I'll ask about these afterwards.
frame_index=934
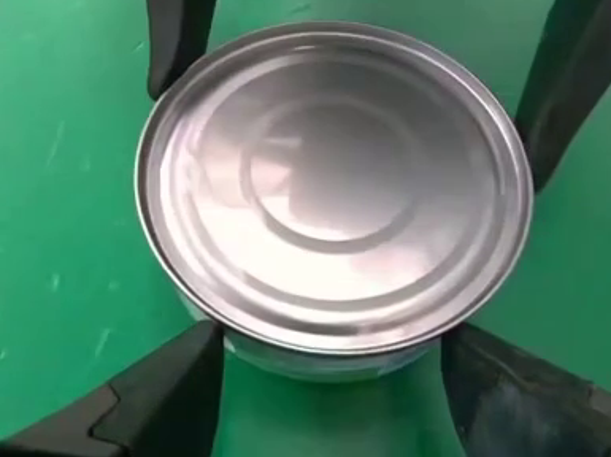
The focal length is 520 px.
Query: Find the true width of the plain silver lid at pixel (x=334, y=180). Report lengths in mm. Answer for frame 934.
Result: Close to 79 mm.
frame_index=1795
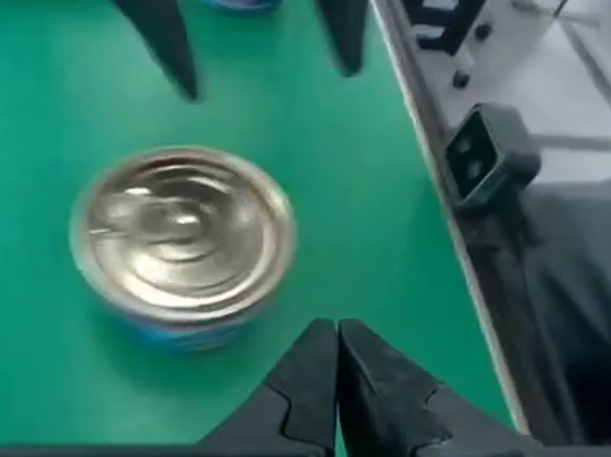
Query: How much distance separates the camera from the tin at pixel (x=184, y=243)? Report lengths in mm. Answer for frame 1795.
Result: Maybe 200 mm.
